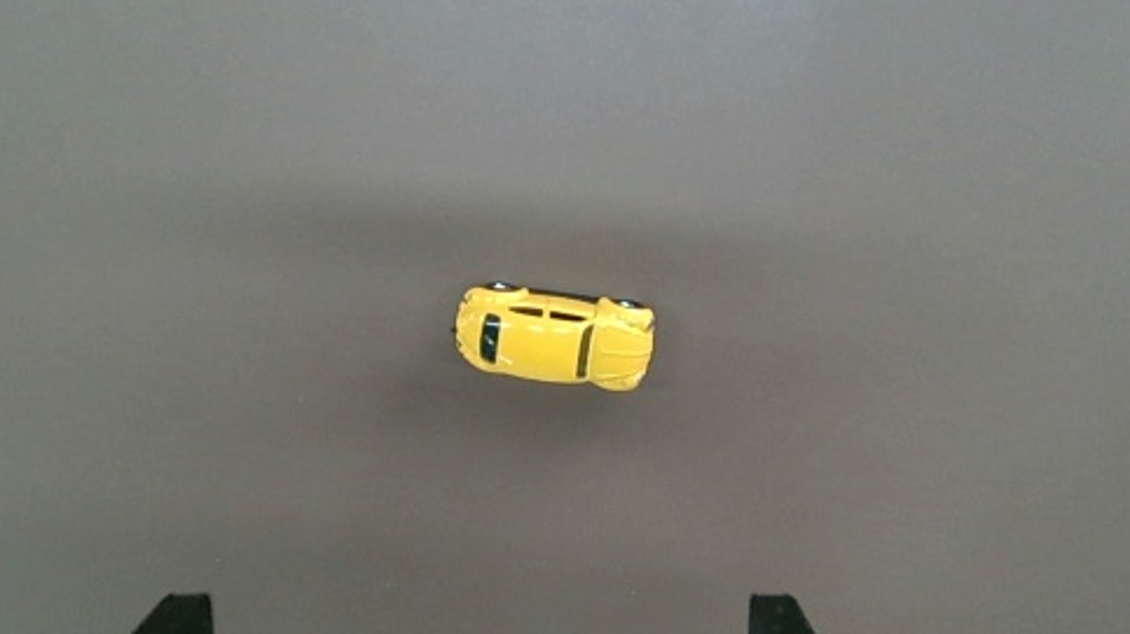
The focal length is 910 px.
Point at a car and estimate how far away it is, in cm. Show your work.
Position in the image: (557, 338)
Endpoints: (454, 323), (653, 350)
Apparent size = √((653 − 454)² + (350 − 323)²) = 201 px
Actual size ≈ 10.7 cm
Distance = focal length × actual size ÷ apparent size = 910 × 10.7 ÷ 201 = 48.4 cm
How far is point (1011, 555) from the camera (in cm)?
52.4
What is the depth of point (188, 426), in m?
0.521
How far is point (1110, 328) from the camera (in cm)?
49.4
